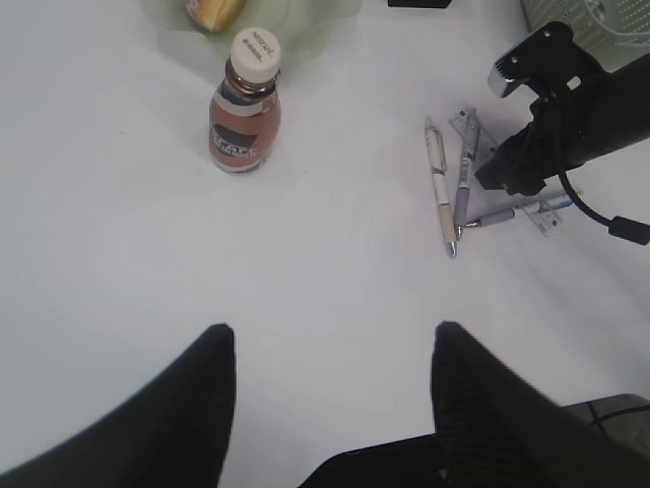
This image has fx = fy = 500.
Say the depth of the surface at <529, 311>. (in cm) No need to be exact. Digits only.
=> 50
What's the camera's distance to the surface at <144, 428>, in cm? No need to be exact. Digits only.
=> 8
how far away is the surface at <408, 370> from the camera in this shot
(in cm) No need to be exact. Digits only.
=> 46
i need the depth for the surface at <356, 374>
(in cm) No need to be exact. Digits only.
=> 45
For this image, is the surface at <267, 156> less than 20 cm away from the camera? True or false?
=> false
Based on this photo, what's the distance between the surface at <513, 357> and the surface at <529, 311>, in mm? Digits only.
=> 50
